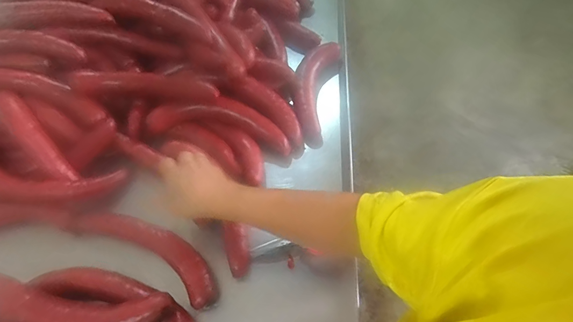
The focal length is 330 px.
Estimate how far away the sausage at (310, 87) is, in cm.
62.8
